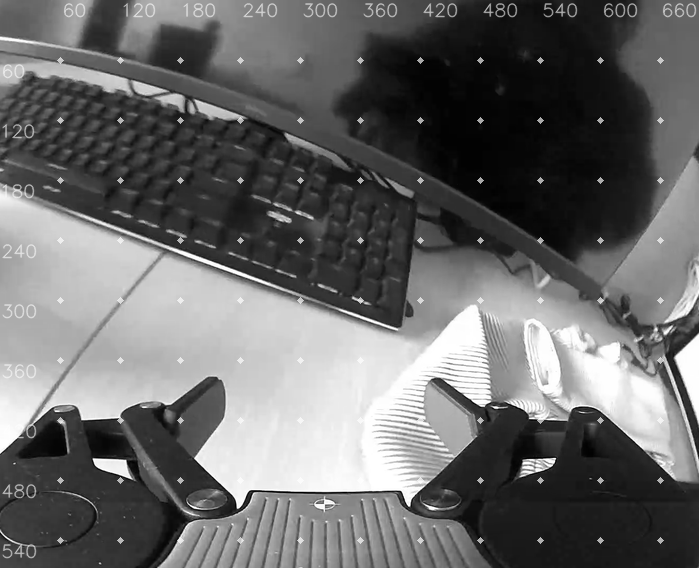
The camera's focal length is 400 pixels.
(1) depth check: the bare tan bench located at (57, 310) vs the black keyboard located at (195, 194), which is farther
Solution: The black keyboard.
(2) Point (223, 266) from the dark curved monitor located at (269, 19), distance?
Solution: About 16.4 cm.
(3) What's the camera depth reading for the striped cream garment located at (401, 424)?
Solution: About 22.7 cm.
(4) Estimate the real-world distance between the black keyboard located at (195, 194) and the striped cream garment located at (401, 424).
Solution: About 21.0 cm.
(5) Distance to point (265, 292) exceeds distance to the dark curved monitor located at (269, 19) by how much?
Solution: About 7.2 cm.
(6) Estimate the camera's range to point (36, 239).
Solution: About 20.5 cm.
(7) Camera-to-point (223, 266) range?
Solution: About 25.0 cm.
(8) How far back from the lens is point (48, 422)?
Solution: About 7.1 cm.
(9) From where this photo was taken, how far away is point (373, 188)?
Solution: About 33.5 cm.
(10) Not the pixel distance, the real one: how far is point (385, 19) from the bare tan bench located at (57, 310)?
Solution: About 26.4 cm.
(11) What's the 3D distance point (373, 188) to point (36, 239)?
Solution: About 27.5 cm.
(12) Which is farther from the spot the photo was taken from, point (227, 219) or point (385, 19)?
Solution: Point (227, 219).
